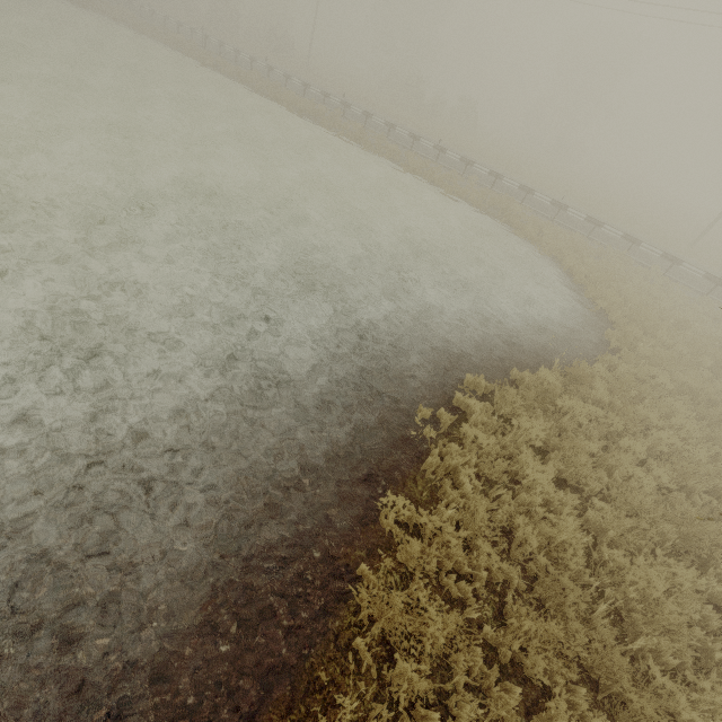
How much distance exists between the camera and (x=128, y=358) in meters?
5.81

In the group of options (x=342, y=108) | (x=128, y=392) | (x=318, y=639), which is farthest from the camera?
(x=342, y=108)

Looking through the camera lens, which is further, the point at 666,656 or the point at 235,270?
the point at 235,270

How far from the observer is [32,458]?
4.33 metres

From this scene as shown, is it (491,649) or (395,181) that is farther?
(395,181)

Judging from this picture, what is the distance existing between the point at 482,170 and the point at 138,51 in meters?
25.0

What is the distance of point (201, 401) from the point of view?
5.54 meters

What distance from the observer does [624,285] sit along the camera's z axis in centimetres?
1455

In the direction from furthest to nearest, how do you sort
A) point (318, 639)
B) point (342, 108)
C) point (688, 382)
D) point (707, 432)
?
point (342, 108) > point (688, 382) > point (707, 432) > point (318, 639)

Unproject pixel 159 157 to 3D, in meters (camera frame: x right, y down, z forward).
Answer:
(-7.05, -7.13, 12.64)

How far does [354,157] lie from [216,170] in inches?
395

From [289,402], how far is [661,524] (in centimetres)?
631

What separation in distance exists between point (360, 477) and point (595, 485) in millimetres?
4100

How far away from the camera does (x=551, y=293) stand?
511 inches

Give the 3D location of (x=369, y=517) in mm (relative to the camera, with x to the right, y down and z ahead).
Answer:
(114, 2096, 4844)

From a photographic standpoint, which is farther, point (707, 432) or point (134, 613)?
point (707, 432)

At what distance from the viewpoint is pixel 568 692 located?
394 centimetres

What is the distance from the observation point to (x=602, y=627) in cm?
440

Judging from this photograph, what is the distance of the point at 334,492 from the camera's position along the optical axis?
16.3 feet

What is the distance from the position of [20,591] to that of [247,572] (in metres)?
2.06

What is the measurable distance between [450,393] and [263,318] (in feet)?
13.5

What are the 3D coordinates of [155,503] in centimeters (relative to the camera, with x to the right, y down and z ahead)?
(-245, 170, 429)
